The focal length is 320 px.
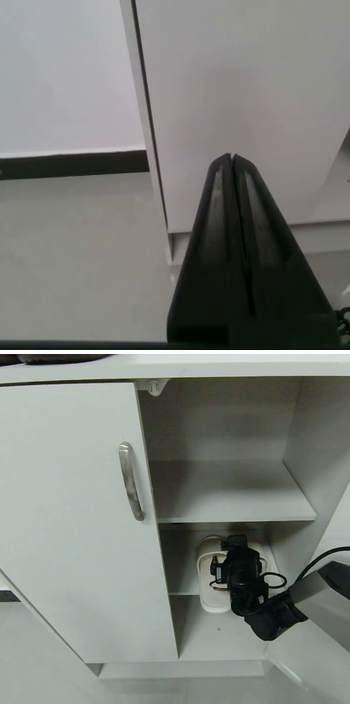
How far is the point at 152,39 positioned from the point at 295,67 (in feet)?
0.418

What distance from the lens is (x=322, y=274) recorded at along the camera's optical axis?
21.82 inches

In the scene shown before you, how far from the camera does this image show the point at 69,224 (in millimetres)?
638

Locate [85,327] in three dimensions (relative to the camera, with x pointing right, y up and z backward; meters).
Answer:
(-0.146, -0.248, -0.524)

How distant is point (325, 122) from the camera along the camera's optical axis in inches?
12.78

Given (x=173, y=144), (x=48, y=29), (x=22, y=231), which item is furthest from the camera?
(x=22, y=231)

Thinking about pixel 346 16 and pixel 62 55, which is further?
pixel 62 55

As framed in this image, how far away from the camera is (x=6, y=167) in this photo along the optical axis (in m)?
0.681

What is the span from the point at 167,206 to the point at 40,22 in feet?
1.087

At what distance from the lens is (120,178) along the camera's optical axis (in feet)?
2.280

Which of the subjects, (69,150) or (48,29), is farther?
(69,150)

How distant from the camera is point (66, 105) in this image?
0.588 meters

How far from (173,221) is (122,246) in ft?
0.625

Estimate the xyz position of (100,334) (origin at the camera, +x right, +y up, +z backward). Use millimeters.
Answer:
(-119, -257, -514)

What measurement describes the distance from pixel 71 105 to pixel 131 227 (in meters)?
0.252

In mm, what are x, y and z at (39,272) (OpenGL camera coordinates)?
(-242, -175, -585)

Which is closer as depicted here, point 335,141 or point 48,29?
point 335,141

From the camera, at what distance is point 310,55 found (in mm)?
267

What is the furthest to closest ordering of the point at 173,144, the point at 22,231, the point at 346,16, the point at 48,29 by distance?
the point at 22,231, the point at 48,29, the point at 173,144, the point at 346,16

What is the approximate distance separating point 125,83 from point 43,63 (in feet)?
0.426

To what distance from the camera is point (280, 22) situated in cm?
24.6

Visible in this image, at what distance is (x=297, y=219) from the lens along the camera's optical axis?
47.0 centimetres

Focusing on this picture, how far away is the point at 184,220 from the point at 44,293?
0.297 m
